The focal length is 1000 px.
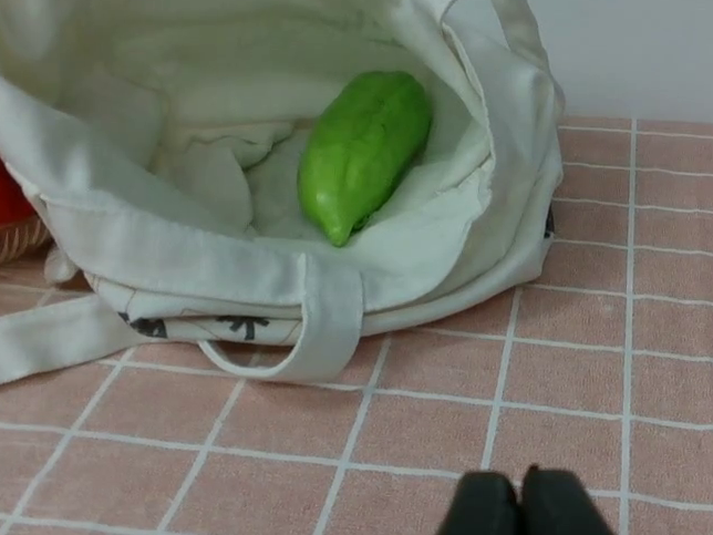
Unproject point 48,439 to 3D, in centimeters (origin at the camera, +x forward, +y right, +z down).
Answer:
(36.7, -10.6, 6.0)

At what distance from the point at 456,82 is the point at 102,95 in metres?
0.14

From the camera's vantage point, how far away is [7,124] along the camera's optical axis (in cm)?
37.0

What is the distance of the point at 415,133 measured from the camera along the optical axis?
1.589 feet

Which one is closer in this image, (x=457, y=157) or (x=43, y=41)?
(x=43, y=41)

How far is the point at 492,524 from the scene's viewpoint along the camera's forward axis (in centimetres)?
9.8

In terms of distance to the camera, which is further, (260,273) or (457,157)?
(457,157)

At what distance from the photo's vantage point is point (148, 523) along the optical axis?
331mm

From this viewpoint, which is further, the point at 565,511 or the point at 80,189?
the point at 80,189

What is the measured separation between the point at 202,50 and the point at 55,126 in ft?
0.30

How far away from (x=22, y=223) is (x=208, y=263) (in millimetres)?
114

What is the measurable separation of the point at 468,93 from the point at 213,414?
17.0 cm

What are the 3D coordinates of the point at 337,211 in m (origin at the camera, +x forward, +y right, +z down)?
(0.450, -0.008, -0.025)

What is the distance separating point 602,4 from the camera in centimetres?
52.7

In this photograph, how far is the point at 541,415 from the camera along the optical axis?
0.36 meters

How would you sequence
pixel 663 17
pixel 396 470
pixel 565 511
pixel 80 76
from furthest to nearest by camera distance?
1. pixel 663 17
2. pixel 80 76
3. pixel 396 470
4. pixel 565 511

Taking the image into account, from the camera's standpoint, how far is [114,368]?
1.307ft

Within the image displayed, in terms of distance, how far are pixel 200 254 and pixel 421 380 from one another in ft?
0.31

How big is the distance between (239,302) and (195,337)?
0.02 metres

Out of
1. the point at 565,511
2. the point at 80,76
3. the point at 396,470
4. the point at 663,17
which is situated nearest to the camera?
the point at 565,511

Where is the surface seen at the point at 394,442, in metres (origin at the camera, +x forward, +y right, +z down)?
(0.353, 0.013, 0.062)

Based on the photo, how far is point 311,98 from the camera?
505 mm

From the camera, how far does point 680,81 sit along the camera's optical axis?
0.54m
